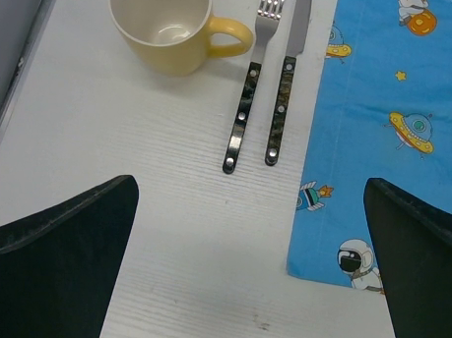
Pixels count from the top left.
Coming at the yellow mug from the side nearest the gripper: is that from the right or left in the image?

Right

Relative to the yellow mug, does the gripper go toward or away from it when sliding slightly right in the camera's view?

Away from

